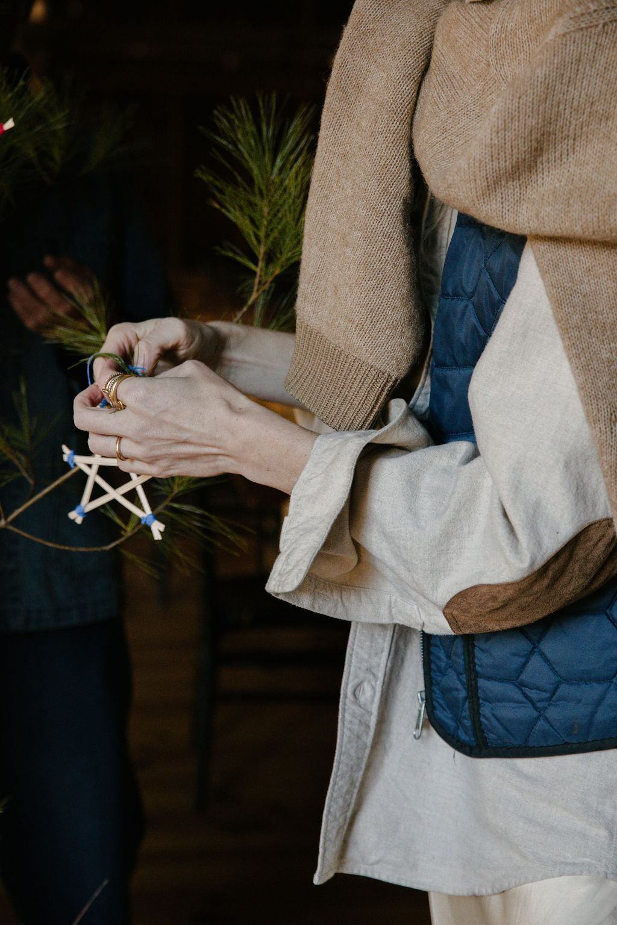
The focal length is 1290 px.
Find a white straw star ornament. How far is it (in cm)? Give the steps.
Location: (110, 490)
Endpoints: (62, 458), (164, 526)
Apparent span = √((164 − 62)² + (526 − 458)²) = 123 px
Real span ≈ 9.7 cm
Distance = focal length × real span ÷ apparent span = 1290 × 9.7 ÷ 123 = 101.7 cm
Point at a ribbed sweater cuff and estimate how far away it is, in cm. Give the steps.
Location: (336, 382)
Endpoints: (294, 348), (376, 414)
Apparent span = √((376 − 294)² + (414 − 348)²) = 105 px
Real span ≈ 8.2 cm
Distance = focal length × real span ÷ apparent span = 1290 × 8.2 ÷ 105 = 100.7 cm
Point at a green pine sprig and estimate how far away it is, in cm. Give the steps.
Location: (263, 198)
Endpoints: (257, 98), (272, 326)
Apparent span = √((272 − 257)² + (326 − 98)²) = 228 px
Real span ≈ 20.4 cm
Distance = focal length × real span ÷ apparent span = 1290 × 20.4 ÷ 228 = 115.4 cm
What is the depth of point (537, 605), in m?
0.913
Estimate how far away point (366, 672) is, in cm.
106.6
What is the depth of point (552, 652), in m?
0.957
